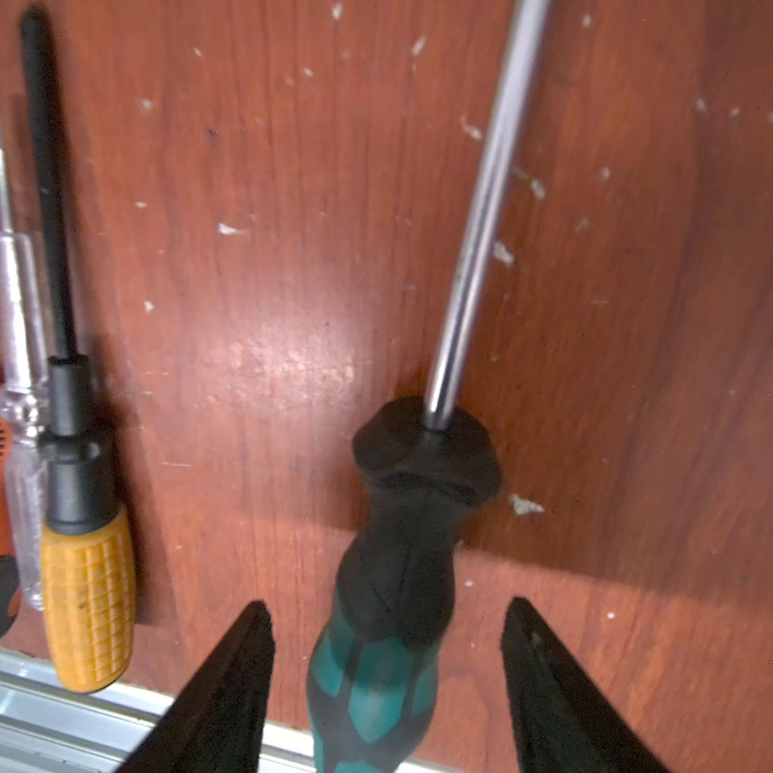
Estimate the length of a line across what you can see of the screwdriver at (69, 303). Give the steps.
Actual size ≈ 15.6 cm
Endpoints: (52, 39), (95, 690)
Apparent size = √((95 − 52)² + (690 − 39)²) = 652 px
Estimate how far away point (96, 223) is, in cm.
9.4
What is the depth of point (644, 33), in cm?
6.7
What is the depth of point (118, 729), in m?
0.173
